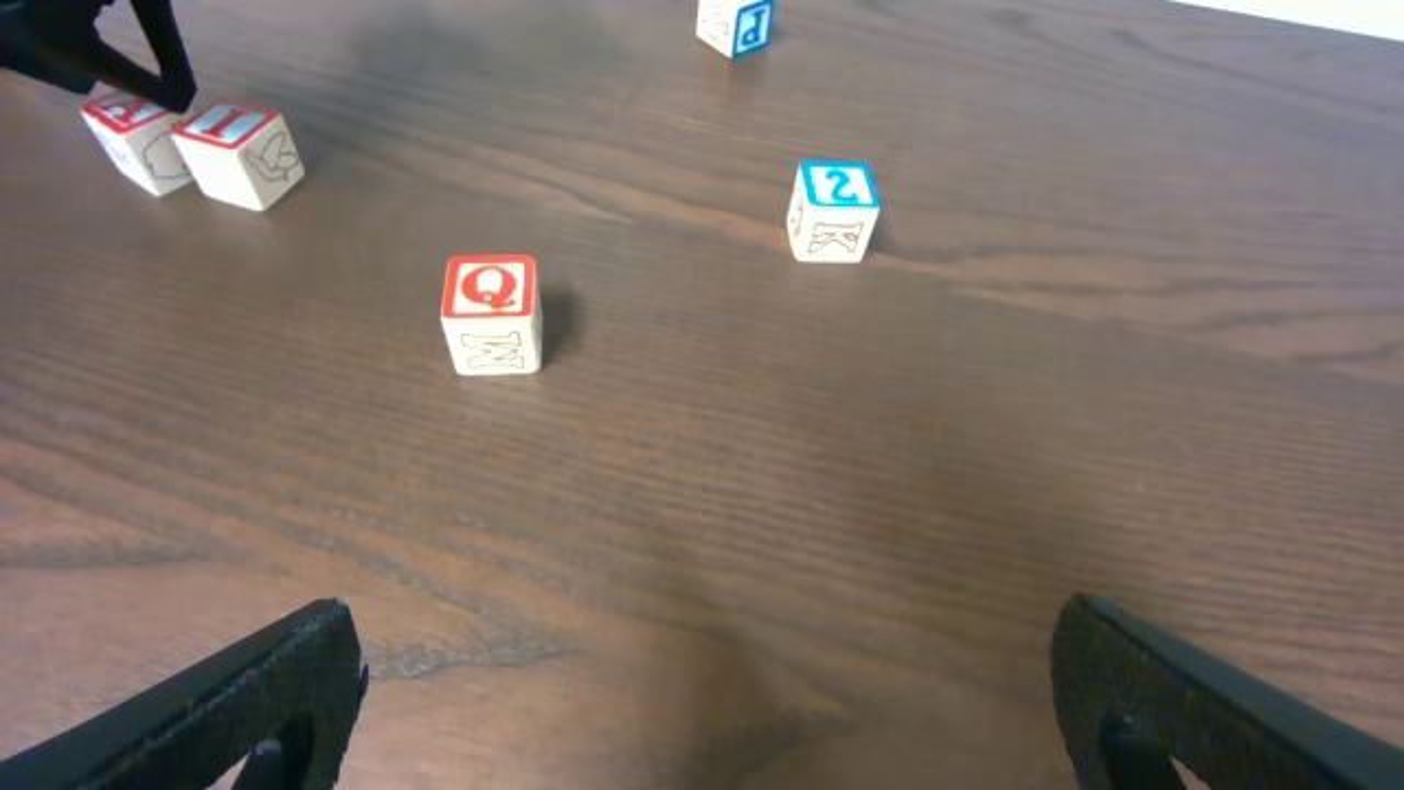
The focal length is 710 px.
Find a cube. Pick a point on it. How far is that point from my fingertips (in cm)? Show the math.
Where the fingertips would meet: pixel (693, 653), depth ≈ 9.5 cm
Cube: pixel (235, 145), depth ≈ 27.6 cm
Forward = object depth - fingertip depth = 27.6 - 9.5 = 18.1 cm
Right of the fingertips ≈ -17.9 cm
Down from the fingertips ≈ -13.1 cm
Straight-line distance = sqrt(forward^2 + right^2 + down^2) = sqrt(18.1^2 + (-17.9)^2 + (-13.1)^2) = 28.6 cm
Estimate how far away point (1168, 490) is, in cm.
25.1
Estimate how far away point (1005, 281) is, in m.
0.309
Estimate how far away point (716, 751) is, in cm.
19.0
